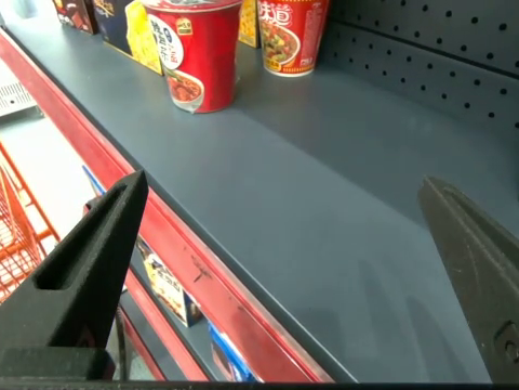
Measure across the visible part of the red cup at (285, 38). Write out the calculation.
Actual size ≈ 6.9 cm
Edges: (262, 38), (320, 38)
Size in pixels = 320 − 262 = 58 px
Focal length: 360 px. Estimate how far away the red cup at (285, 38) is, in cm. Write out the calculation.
Distance = focal length × actual size ÷ size in pixels = 360 × 6.9 ÷ 58 = 42.8 cm
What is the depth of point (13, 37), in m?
0.512
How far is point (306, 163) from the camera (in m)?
0.293
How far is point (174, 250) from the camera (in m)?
0.268
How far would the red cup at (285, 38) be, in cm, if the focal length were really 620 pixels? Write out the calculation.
Distance = focal length × actual size ÷ size in pixels = 620 × 6.9 ÷ 58 = 73.8 cm
